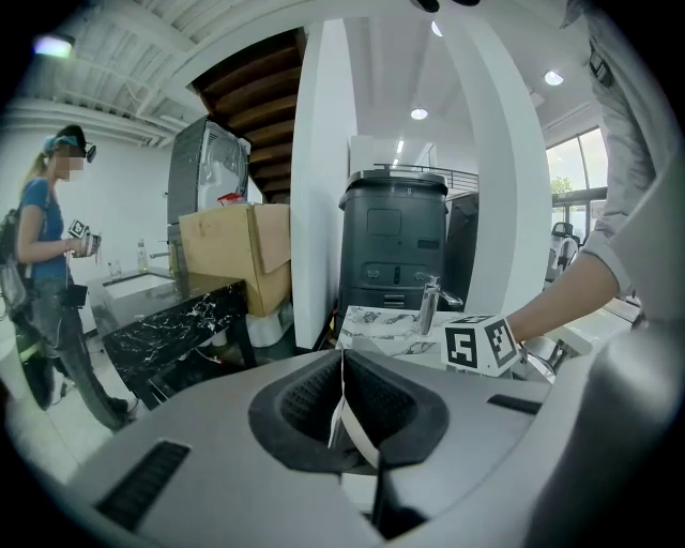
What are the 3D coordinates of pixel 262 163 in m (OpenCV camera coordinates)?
(-1.198, -1.597, 2.002)

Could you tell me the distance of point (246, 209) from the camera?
50.2 cm

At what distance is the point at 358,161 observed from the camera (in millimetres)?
1741

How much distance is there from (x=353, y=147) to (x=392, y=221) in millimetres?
1603

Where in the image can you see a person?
(47, 277)

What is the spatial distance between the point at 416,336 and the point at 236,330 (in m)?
0.704

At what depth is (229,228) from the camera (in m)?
0.539

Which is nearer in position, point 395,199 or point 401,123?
point 395,199

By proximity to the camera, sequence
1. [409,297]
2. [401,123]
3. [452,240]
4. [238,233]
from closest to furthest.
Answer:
1. [238,233]
2. [409,297]
3. [452,240]
4. [401,123]

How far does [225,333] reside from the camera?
1030mm

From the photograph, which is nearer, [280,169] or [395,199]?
[395,199]

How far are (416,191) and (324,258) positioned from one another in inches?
25.33

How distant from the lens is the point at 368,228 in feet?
2.563

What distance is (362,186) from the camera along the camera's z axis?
0.748m

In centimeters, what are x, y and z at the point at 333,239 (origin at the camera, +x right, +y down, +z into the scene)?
(-7.5, -23.2, 117.2)

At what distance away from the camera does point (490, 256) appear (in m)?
0.536

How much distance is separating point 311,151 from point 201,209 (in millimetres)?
952

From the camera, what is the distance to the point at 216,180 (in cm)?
101.8

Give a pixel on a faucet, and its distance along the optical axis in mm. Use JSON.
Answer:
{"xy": [429, 304], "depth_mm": 403}
